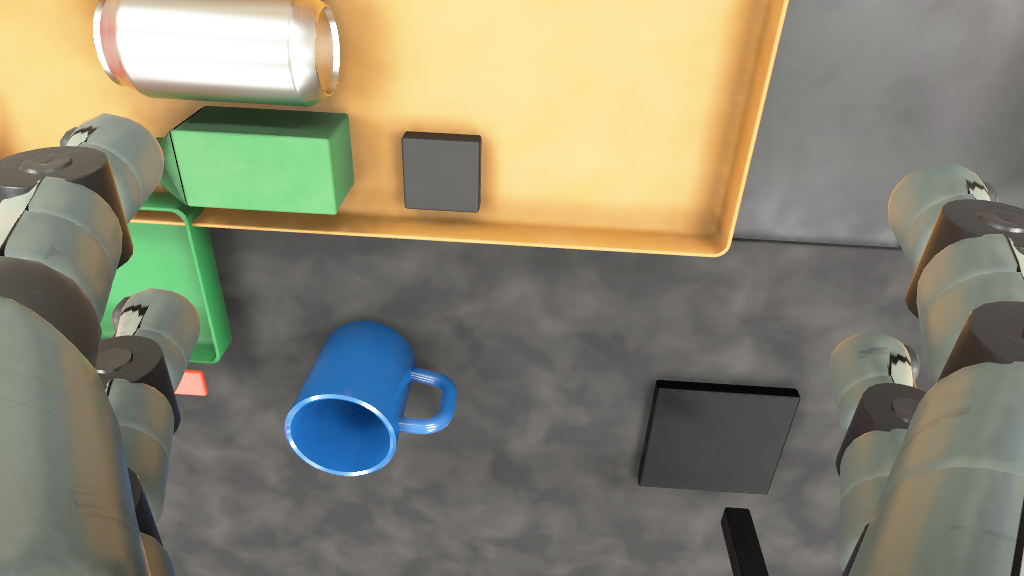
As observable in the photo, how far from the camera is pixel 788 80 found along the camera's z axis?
1.380 ft

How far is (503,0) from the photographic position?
0.40 metres

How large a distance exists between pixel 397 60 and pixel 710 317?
0.928 ft

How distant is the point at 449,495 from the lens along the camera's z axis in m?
0.63

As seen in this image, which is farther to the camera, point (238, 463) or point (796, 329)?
point (238, 463)

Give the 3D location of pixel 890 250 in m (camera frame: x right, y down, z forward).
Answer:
(0.259, -0.026, 0.472)

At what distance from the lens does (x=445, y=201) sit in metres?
0.46

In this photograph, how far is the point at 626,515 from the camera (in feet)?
2.06

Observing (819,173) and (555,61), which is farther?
(819,173)

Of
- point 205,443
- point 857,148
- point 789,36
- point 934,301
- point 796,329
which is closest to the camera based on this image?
point 934,301

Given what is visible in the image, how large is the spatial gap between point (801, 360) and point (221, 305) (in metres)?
0.44

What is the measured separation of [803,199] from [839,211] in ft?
0.09

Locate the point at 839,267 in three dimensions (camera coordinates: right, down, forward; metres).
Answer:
(0.228, -0.014, 0.481)

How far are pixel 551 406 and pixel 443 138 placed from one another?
0.24 meters

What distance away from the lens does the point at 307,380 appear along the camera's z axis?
0.48 meters

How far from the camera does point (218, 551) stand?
27.09 inches

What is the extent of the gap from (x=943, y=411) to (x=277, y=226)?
442 millimetres

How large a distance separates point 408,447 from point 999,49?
0.50 m

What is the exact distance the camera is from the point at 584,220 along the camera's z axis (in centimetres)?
47.5

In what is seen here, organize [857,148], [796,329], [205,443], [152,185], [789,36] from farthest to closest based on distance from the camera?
1. [205,443]
2. [796,329]
3. [857,148]
4. [789,36]
5. [152,185]

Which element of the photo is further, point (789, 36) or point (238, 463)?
point (238, 463)

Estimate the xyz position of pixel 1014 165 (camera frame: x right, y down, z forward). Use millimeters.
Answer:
(321, -78, 442)

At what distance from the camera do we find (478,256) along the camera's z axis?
49.1 centimetres
